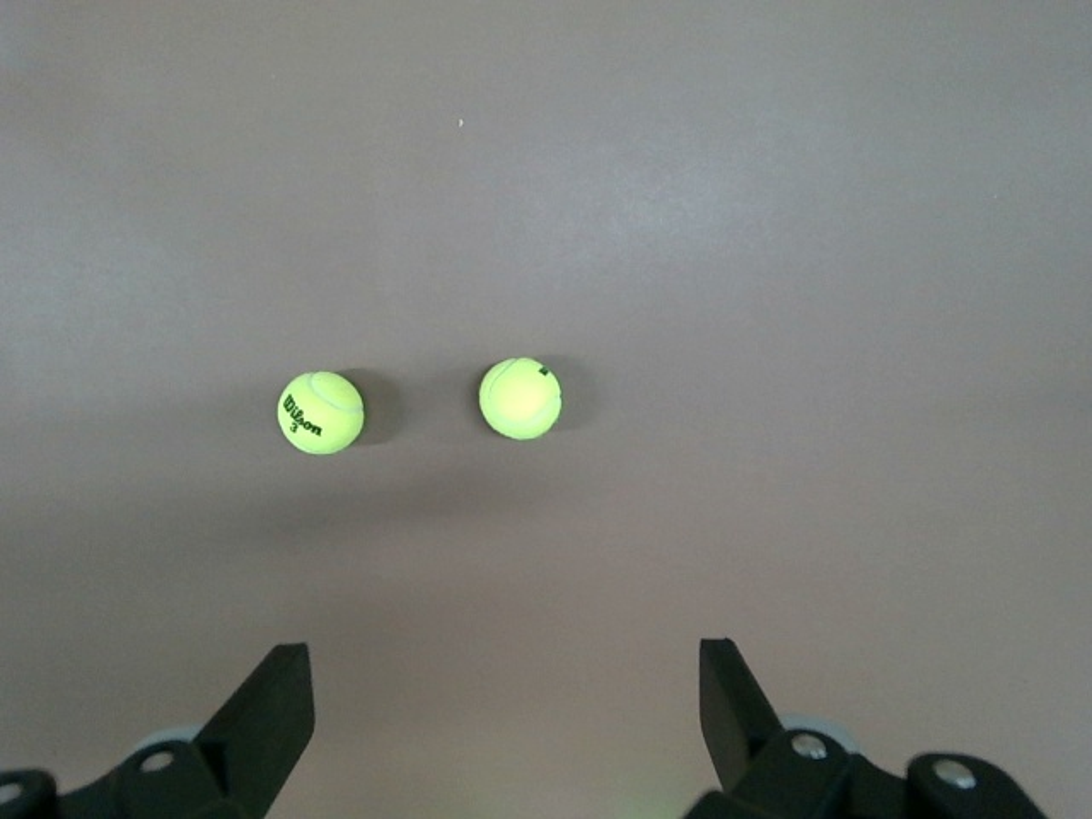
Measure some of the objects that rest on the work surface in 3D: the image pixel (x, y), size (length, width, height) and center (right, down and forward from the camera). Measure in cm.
yellow tennis ball: [521, 398]; [6.6, 6.1, 5.9]; [-2.1, -1.2, 55.4] cm

